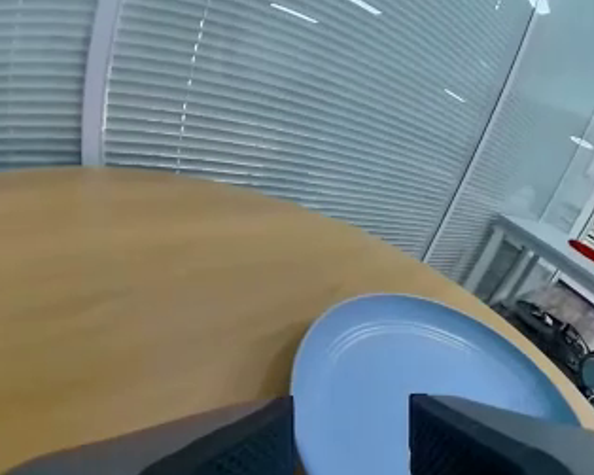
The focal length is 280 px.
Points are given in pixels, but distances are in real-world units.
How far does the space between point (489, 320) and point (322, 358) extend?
0.259m

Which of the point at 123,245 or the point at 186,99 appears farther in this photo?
the point at 186,99

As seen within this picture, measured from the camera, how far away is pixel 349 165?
30.93 inches

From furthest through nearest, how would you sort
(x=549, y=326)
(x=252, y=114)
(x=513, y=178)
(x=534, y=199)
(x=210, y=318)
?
(x=549, y=326) > (x=534, y=199) > (x=513, y=178) > (x=252, y=114) > (x=210, y=318)

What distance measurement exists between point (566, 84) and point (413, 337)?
5.681ft

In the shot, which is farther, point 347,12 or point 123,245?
point 347,12

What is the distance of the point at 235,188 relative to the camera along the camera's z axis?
523 millimetres

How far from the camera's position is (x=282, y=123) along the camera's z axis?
65.6cm

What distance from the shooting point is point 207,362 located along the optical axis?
18.5 centimetres

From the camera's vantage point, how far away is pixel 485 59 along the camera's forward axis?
0.759m

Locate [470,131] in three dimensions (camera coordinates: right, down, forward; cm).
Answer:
(61.8, -40.7, 90.7)

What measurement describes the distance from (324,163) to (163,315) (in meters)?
0.619

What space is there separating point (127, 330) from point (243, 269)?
12.7 cm

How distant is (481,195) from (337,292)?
3.899ft

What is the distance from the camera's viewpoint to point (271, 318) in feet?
0.785

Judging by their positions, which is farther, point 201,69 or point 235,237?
point 201,69

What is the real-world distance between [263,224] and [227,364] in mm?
247

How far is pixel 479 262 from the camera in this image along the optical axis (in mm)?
1429

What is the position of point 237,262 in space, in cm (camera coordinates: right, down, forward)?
(-6.3, 2.6, 30.7)

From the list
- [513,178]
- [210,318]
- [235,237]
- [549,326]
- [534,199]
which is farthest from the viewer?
[549,326]

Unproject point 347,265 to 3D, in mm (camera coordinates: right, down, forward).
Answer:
(63, 36, 357)

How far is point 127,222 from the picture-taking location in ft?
1.070

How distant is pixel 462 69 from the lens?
751 mm
